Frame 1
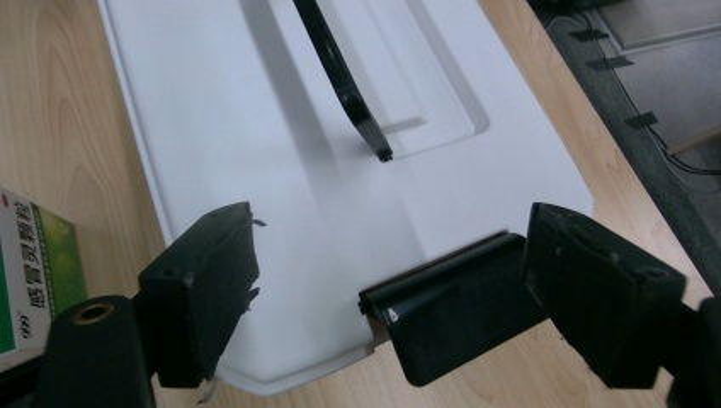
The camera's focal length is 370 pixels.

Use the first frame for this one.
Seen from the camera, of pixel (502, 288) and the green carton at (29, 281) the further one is the green carton at (29, 281).
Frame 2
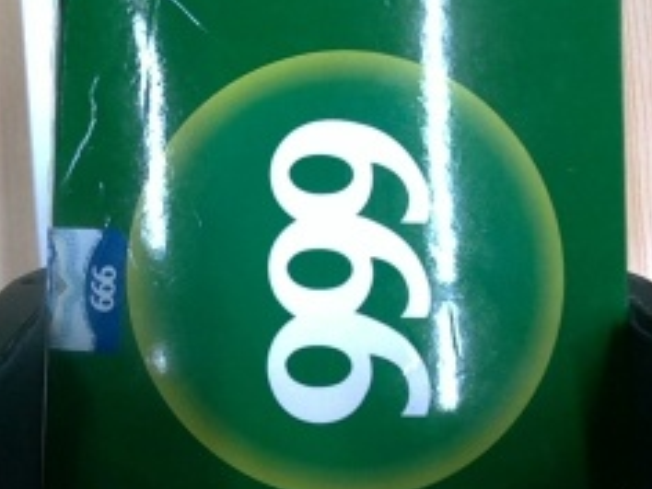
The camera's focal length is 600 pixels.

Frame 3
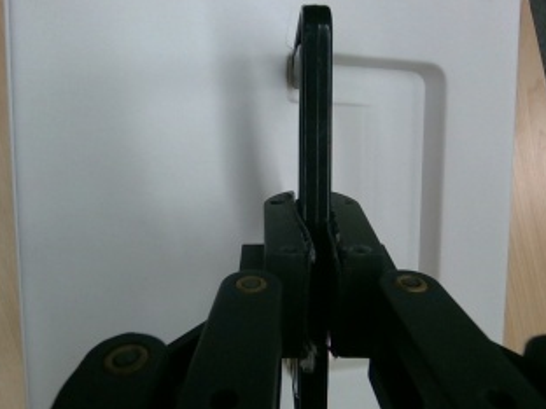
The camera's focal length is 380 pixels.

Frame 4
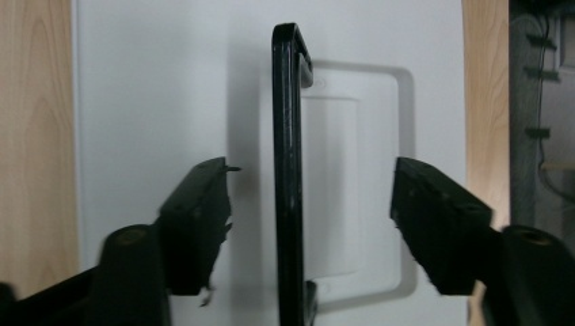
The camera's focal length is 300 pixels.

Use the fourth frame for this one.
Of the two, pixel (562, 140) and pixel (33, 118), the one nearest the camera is pixel (33, 118).
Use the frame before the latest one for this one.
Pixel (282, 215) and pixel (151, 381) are 5.2 centimeters apart.
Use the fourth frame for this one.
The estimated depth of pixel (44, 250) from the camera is 22.2 centimeters.
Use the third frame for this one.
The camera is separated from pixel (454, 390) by 4.8 centimeters.
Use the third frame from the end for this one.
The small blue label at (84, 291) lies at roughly 7.4 centimeters from the camera.
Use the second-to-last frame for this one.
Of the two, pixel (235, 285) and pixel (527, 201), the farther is pixel (527, 201).
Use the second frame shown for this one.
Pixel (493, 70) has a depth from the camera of 8.1 centimeters.
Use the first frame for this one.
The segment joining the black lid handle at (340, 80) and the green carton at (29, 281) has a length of 19.2 centimeters.
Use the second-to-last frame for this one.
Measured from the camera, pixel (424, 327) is 6.0 centimeters away.
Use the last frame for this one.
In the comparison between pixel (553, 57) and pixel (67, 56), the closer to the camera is pixel (67, 56).
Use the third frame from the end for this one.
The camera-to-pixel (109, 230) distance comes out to 7.4 centimeters.
